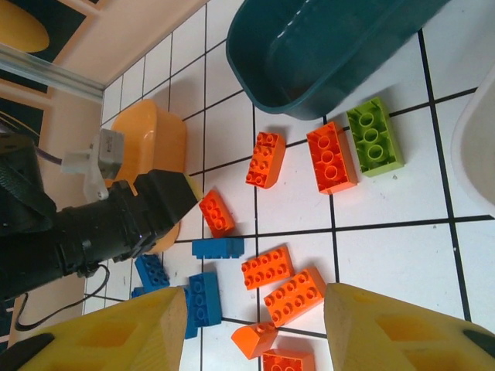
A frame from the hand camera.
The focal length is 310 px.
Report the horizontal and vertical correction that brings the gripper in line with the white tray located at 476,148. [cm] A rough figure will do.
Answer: right by 15 cm, up by 1 cm
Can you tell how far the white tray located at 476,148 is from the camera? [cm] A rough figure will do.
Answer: 20 cm
